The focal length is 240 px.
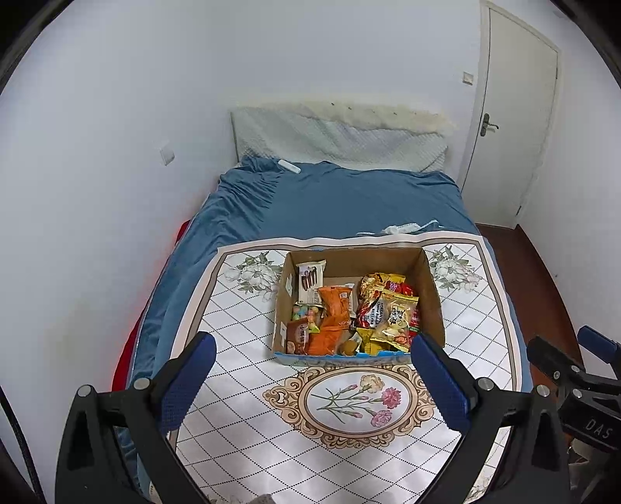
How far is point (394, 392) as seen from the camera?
0.398 meters

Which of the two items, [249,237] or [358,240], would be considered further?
[249,237]

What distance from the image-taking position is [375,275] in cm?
54.2

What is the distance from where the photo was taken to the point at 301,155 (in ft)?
4.532

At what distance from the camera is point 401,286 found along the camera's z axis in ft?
1.667

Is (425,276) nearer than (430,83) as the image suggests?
Yes

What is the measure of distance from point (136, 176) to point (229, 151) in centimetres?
77.7

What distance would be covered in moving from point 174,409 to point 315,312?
456 mm

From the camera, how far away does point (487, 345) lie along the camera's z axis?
377mm

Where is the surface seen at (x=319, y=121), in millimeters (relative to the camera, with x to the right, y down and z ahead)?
(53, -805, 1229)

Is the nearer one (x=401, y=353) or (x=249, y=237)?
(x=401, y=353)

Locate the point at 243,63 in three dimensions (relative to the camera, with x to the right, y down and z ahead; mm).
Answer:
(-413, -1194, 1042)

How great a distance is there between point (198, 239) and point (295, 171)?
2.288ft

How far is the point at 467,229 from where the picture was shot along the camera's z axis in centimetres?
90.9

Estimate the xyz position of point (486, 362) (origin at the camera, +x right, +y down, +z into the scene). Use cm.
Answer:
(36.1, 21.3, 35.4)

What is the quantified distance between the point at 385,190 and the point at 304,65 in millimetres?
928

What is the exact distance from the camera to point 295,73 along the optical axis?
1128 mm

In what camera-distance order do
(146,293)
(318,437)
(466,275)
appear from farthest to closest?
1. (146,293)
2. (466,275)
3. (318,437)

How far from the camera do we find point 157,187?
761mm

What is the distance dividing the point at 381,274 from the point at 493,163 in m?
1.847

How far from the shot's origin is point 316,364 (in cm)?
43.3

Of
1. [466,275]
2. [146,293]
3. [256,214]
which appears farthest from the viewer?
[256,214]

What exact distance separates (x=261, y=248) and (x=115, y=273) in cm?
50.5
